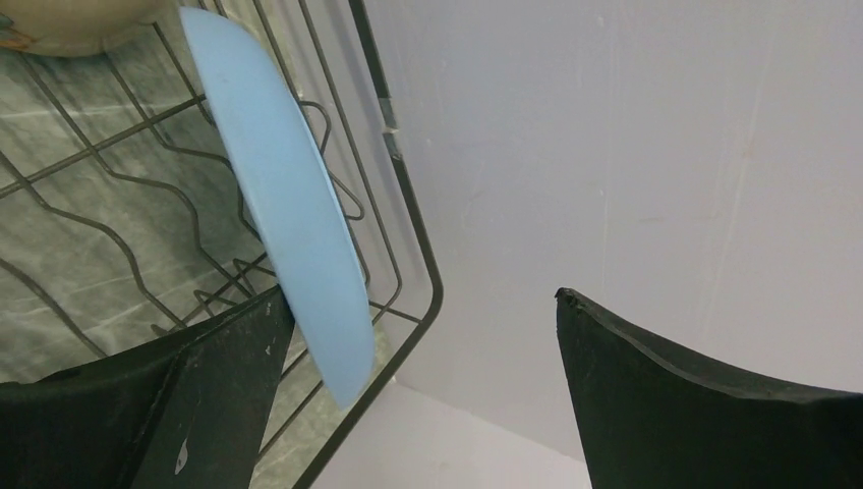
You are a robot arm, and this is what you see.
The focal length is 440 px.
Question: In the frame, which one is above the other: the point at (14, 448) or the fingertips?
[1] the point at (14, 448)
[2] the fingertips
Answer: [2]

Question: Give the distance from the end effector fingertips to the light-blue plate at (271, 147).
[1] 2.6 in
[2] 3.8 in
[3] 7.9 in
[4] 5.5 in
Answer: [1]

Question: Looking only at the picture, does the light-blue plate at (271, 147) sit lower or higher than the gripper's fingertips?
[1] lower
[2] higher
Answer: [2]

